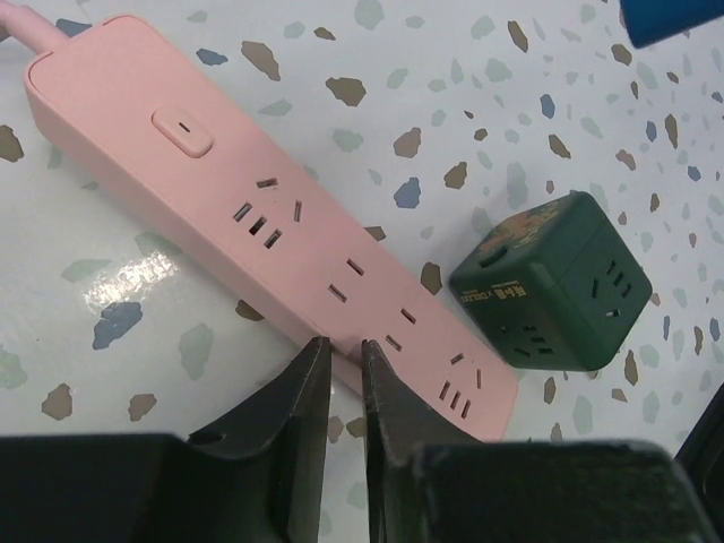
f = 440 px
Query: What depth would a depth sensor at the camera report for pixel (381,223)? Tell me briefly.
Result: About 20.4 cm.
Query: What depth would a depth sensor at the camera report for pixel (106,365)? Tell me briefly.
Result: About 15.0 cm.
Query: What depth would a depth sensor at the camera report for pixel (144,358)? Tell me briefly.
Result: About 15.5 cm.
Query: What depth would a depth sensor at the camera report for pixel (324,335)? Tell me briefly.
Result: About 14.8 cm.
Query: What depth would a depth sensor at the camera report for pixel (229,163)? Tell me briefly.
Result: About 14.0 cm.
